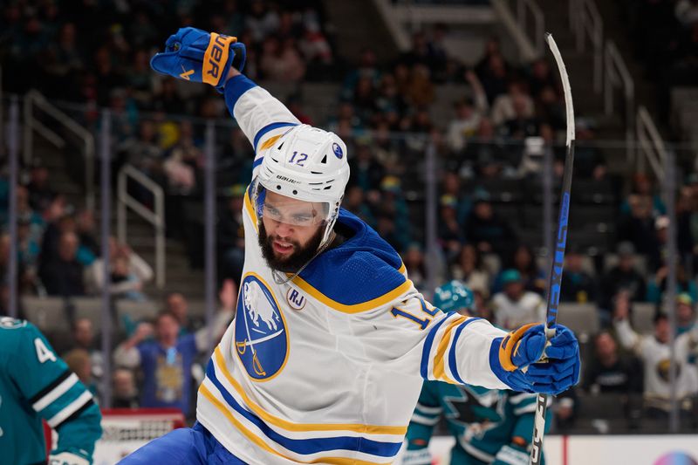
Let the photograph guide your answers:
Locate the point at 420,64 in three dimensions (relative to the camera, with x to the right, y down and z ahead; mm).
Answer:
(652, -1526, 20020)

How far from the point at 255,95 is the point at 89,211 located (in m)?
6.21

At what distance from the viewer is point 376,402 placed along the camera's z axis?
5371mm

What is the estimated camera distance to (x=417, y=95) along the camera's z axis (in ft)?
63.3

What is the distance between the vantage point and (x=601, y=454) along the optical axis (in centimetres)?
1011

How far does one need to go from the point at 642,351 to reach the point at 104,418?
4.71 m

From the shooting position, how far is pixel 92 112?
12.8m

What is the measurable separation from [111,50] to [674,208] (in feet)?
18.2

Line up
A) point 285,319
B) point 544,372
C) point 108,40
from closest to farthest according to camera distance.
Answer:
1. point 544,372
2. point 285,319
3. point 108,40

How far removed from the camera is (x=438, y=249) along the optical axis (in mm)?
13442

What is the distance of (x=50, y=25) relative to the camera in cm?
1769

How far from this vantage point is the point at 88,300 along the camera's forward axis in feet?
40.9

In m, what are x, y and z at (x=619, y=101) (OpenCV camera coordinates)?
(2.68, -1.30, 21.88)

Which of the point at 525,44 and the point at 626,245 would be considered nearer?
the point at 626,245

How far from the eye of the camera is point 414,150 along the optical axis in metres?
13.6

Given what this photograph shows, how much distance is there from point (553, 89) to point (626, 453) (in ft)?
33.2

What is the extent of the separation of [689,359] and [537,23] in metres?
9.90

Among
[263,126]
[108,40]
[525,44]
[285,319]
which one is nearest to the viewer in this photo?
[285,319]

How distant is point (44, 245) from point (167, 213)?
0.75m

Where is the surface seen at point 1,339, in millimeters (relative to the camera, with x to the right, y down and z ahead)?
(-967, 298, 6144)

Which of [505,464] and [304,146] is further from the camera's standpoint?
[505,464]

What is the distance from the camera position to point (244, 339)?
5.54 metres

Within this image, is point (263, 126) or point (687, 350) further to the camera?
point (687, 350)
